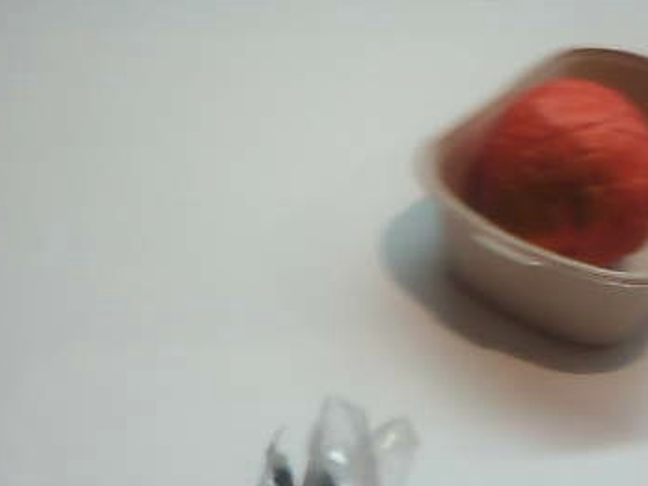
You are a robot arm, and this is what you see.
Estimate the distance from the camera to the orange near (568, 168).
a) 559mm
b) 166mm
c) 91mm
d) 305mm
d)
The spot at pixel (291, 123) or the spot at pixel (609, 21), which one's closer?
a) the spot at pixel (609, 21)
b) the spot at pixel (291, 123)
b)
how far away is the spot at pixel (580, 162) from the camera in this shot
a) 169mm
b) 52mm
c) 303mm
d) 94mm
c)
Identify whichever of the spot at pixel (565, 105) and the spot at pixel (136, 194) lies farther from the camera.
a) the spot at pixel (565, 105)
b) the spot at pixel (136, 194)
b)
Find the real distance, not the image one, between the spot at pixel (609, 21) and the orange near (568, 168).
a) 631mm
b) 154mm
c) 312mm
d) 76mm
c)
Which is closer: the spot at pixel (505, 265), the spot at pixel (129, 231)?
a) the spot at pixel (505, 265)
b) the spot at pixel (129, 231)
a)
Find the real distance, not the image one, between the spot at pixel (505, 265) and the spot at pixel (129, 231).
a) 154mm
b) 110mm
a)
